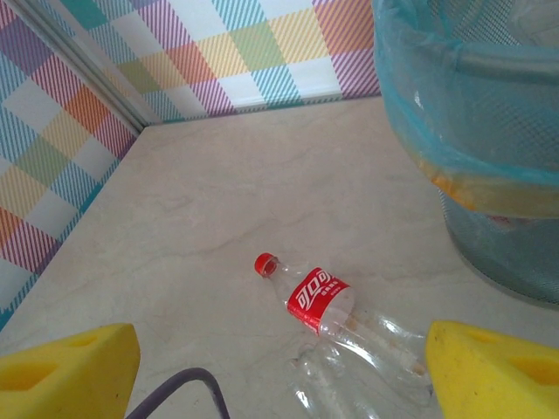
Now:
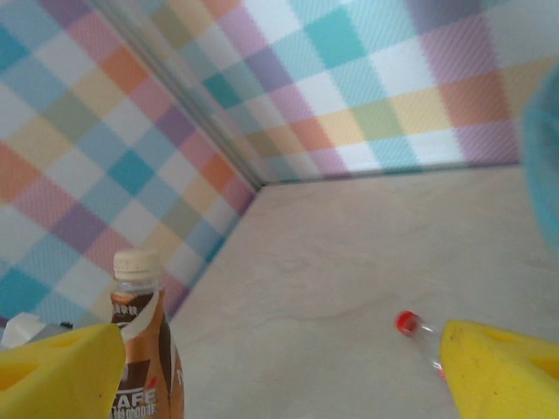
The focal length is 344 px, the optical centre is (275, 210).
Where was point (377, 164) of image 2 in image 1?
[261, 98]
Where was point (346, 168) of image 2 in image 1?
[230, 103]
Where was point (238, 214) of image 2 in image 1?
[118, 157]
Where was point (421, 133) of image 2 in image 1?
[301, 63]
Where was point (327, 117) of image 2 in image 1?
[206, 42]
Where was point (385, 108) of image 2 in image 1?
[265, 33]
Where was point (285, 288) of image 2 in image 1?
[167, 227]
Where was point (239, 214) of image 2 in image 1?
[119, 157]
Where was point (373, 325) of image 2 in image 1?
[255, 250]
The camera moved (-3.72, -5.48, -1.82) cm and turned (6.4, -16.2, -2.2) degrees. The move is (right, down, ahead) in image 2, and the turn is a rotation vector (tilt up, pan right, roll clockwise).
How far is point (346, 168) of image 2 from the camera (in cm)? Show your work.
Same point in image 1: (230, 103)
Lens distortion: small
Corrected for the turn = (230, 103) rotated by (-6.4, 16.2, 2.2) degrees = (331, 144)
Disparity in y = 144 - 168 = -24 px
Pixels from centre = 144 - 210 = -66 px
Depth = (focal length * move down - pixels from centre * move ahead) / disparity = (344 * (-5.48) - (-66) * (-1.82)) / (-24) = (-1885.12 - 120.12) / (-24) = -2005.24 / (-24) = 83.6 cm
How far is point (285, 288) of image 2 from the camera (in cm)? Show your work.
Same point in image 1: (167, 227)
Lens distortion: small
Corrected for the turn = (167, 227) rotated by (-6.4, 16.2, 2.2) degrees = (266, 262)
Disparity in y = 262 - 288 = -26 px
Pixels from centre = 262 - 210 = 52 px
Depth = (focal length * move down - pixels from centre * move ahead) / disparity = (344 * (-5.48) - 52 * (-1.82)) / (-26) = (-1885.12 - (-94.64)) / (-26) = -1790.48 / (-26) = 68.9 cm
